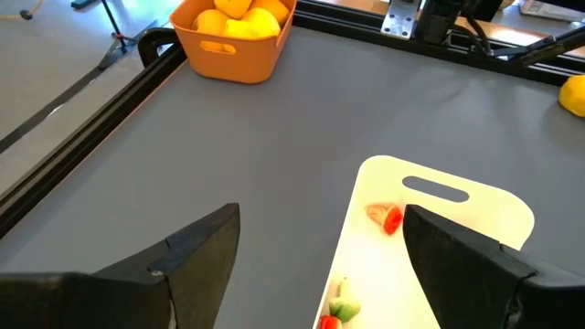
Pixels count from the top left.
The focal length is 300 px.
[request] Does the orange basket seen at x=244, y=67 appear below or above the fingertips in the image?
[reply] above
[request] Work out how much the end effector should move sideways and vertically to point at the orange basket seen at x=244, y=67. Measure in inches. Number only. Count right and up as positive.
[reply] [-3.2, 1.8]
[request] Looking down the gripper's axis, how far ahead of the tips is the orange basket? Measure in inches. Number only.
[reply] 13.1
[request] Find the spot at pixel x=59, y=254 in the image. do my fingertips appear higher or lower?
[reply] higher
